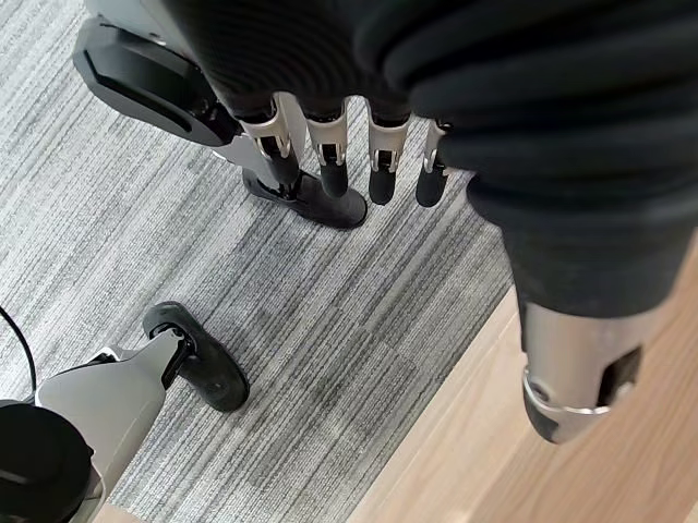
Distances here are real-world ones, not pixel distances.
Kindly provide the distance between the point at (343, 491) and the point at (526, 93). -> 54.6 centimeters
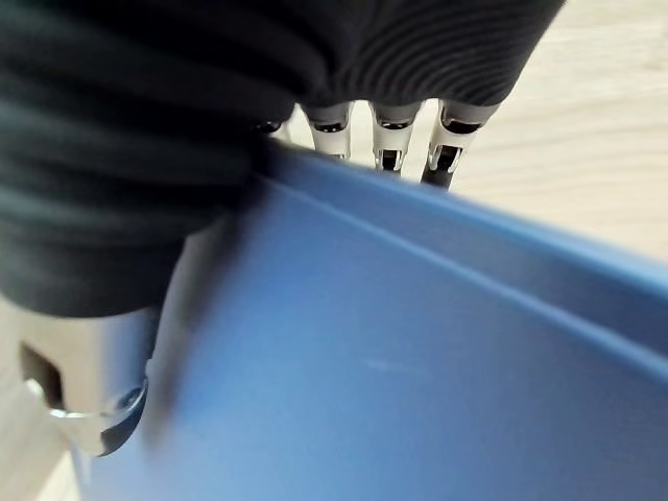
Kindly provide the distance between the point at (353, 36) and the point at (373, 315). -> 5.0 centimeters
